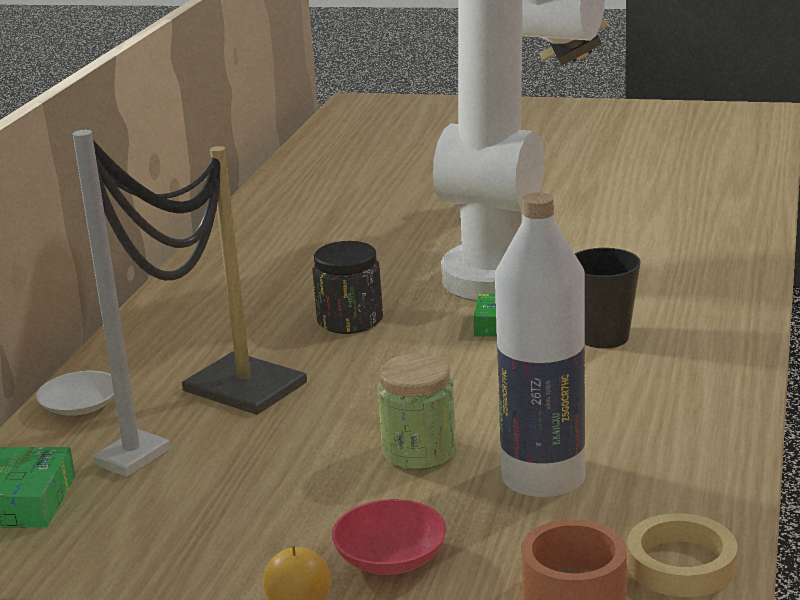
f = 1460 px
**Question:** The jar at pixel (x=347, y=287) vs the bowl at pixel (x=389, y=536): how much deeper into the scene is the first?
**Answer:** Approx. 0.39 m.

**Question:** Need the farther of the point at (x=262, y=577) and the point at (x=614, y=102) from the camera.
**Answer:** The point at (x=614, y=102).

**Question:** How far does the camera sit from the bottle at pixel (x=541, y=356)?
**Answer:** Approx. 1.43 m.

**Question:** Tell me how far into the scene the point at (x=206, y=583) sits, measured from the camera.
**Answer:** Approx. 1.40 m.

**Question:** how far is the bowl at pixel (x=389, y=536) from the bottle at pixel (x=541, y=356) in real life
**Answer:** Approx. 0.23 m.

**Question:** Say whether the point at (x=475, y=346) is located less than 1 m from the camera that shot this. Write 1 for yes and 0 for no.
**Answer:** 0

